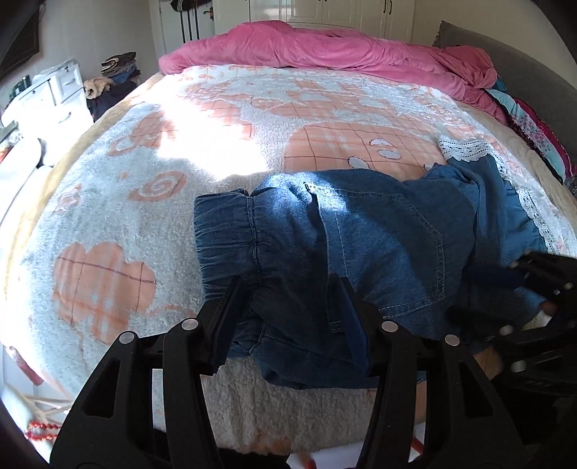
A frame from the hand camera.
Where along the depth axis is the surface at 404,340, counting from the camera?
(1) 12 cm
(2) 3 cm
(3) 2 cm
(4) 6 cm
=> (4) 6 cm
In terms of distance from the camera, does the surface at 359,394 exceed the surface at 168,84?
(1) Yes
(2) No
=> (2) No
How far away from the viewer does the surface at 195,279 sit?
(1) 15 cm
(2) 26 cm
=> (1) 15 cm
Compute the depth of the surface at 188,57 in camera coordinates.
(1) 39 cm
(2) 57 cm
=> (2) 57 cm
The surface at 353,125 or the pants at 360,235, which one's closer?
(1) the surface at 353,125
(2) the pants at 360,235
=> (2) the pants at 360,235
